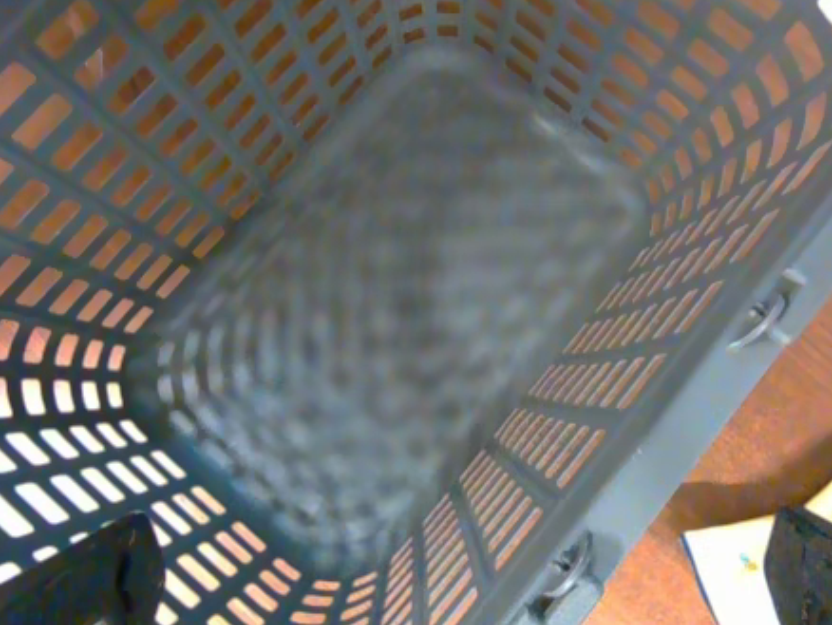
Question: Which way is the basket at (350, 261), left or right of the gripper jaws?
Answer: left

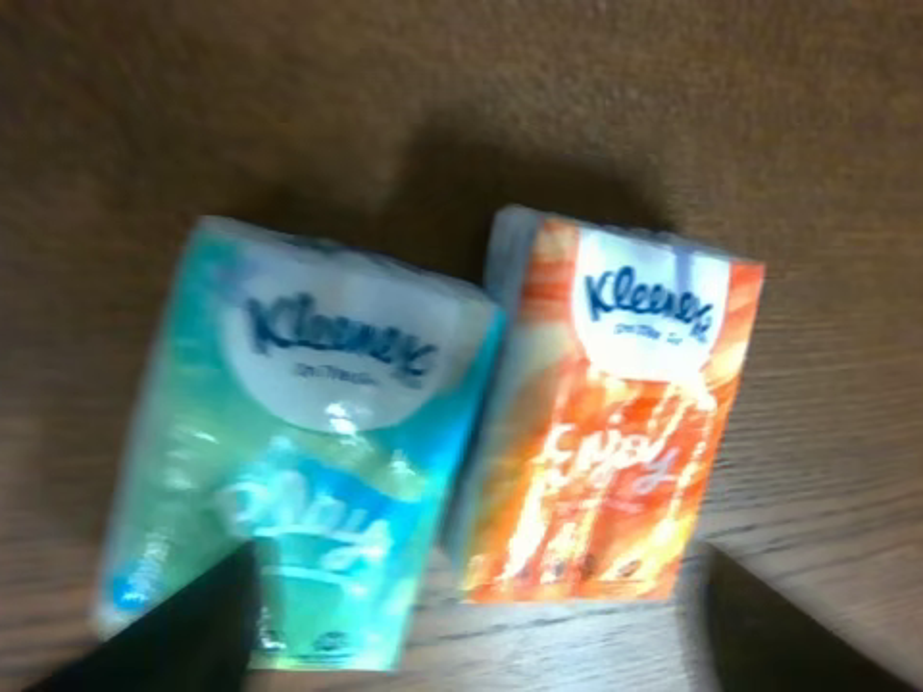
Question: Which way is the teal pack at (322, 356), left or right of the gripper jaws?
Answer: left

